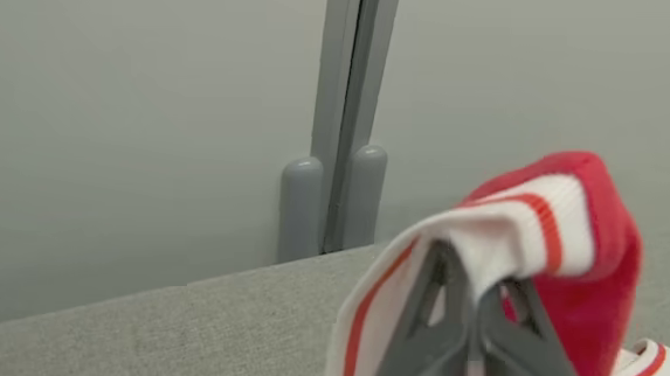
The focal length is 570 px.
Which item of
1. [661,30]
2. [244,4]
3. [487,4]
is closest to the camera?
[244,4]

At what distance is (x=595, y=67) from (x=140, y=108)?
1.604 feet

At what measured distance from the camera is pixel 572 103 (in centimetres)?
67.0

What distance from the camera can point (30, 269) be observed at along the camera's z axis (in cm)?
55.2

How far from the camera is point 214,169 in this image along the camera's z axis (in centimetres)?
56.1

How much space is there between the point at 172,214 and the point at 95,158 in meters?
0.088

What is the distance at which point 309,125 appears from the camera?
1.867ft

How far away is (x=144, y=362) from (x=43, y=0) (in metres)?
0.286

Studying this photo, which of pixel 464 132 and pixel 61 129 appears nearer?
pixel 61 129

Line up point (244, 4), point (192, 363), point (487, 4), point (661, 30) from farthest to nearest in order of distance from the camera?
point (661, 30) → point (487, 4) → point (244, 4) → point (192, 363)

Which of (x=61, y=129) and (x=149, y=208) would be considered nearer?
(x=61, y=129)

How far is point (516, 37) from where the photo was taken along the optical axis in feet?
1.925

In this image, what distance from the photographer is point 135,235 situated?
1.877ft

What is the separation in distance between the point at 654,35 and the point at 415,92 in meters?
0.312

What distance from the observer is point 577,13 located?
23.15 inches

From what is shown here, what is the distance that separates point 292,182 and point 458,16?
0.753 feet

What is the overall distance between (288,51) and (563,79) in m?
0.334

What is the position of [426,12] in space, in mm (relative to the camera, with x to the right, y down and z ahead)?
(85, -166, 538)

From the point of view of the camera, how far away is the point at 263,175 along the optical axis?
0.586 metres

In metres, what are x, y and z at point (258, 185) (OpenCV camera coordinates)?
(-0.070, -0.003, 0.591)

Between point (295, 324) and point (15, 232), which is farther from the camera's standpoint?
point (15, 232)

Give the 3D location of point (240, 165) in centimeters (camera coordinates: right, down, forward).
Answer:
(-8.4, -2.1, 56.9)

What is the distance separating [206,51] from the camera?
0.487 metres
